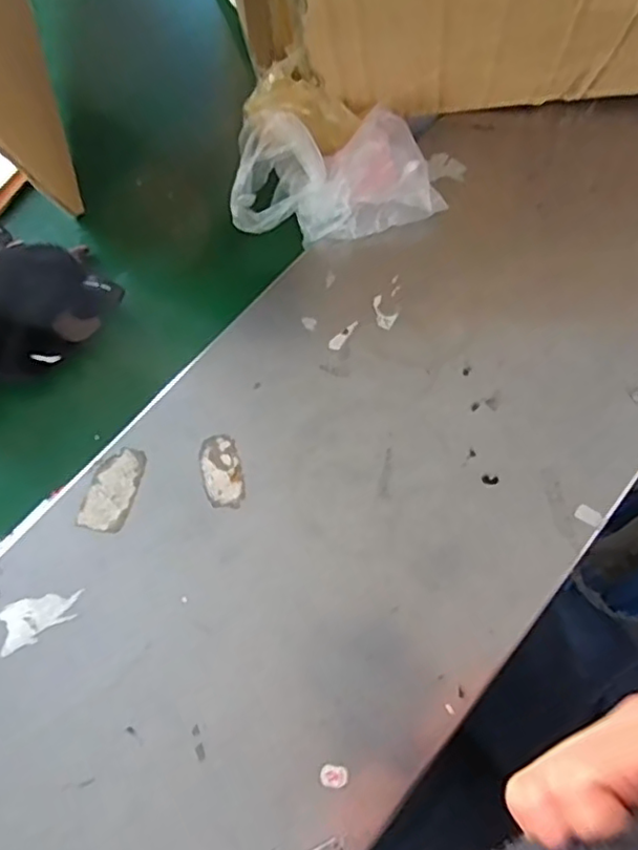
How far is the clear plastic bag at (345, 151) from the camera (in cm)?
40.4
